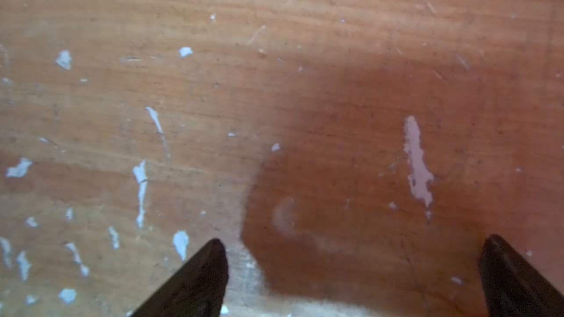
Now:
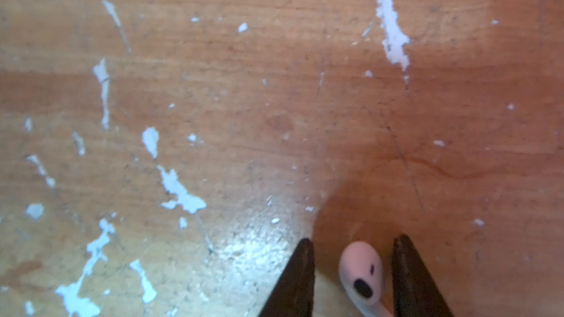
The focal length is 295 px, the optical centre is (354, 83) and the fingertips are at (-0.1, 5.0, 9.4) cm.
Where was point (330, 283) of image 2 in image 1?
out of view
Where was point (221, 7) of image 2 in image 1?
[257, 125]
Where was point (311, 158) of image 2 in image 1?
[331, 279]
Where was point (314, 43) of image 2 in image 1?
[342, 170]
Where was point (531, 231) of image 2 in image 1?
out of view
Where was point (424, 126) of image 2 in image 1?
[443, 262]
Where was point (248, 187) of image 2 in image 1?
[269, 299]
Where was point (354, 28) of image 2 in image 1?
[381, 160]
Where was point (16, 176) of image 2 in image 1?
[53, 261]
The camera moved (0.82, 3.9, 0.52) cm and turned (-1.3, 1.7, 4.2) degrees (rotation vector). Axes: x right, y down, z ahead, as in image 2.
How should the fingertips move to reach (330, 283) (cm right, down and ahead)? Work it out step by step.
In image 1: out of view, so can't triangulate
Depth ≈ 10.0 cm
Right of the camera ≈ -0.8 cm
Down from the camera ≈ 6.4 cm
Offset = (right, down, depth) - fingertips = (-0.8, 6.4, 10.0) - (-0.1, 5.0, 9.4) = (-0.7, 1.4, 0.6) cm
Between the fingers? maybe
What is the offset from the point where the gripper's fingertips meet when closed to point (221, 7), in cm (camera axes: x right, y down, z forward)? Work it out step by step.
In image 1: (257, 125)
Lens distortion: small
With the camera's turn undone = (257, 125) rotated by (1.3, -1.7, -4.2) degrees = (251, 126)
Shift in y = 126 - 7 = 119 px
Pixels from centre = 126 - 83 = 43 px
Depth = (focal length × move down - pixels from centre × move ahead) / shift = (295 × 3.9 - 43 × 0.52) / 119 = (1150.5 - 22.36) / 119 = 1128.14 / 119 = 9.5 cm
Right of the camera = (x - centre x) × depth / focal length = (221 - 354) × 9.5 / 295 = -4.3 cm
Down from the camera = (y - centre y) × depth / focal length = (7 - 83) × 9.5 / 295 = -2.4 cm
Offset = (right, down, depth) - fingertips = (-4.3, -2.4, 9.5) - (-0.1, 5.0, 9.4) = (-4.2, -7.4, 0.1) cm
Between the fingers? no
